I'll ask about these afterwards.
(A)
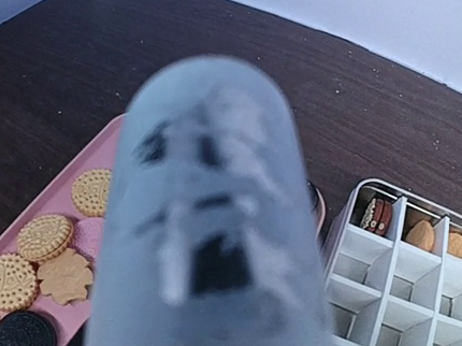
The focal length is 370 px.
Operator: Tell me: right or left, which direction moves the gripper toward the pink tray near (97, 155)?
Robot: left
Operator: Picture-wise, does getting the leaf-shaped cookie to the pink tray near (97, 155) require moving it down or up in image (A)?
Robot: up
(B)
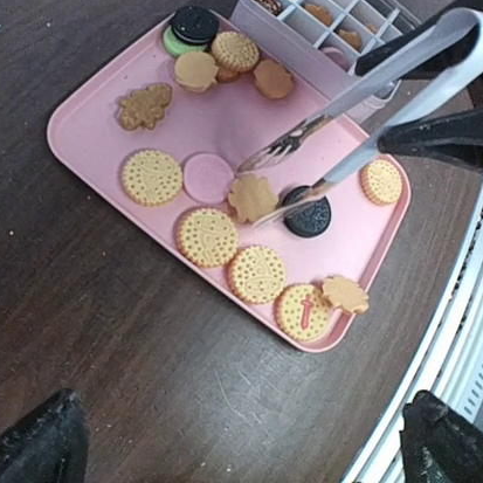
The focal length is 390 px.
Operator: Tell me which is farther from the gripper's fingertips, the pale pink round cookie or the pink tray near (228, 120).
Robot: the pink tray
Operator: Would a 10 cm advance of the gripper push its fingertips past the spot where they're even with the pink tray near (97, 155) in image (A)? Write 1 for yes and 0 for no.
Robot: 0
